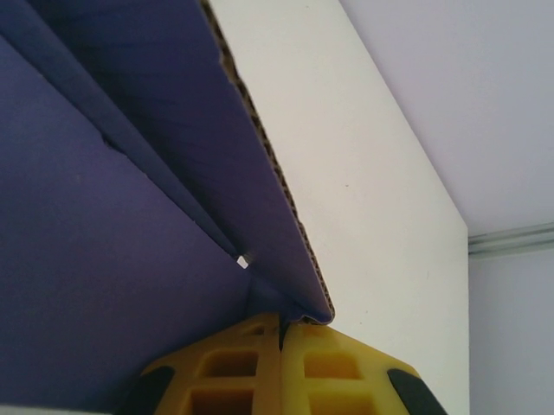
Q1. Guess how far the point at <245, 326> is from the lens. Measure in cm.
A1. 8.2 centimeters from the camera.

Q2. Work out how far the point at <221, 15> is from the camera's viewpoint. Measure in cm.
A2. Its depth is about 28.2 centimeters.

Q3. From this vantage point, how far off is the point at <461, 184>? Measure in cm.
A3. 64.4 centimeters from the camera.

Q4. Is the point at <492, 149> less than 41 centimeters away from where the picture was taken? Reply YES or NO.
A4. NO

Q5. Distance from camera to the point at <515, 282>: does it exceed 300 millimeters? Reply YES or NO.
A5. YES

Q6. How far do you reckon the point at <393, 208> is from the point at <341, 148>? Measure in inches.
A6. Somewhere around 4.8 inches.

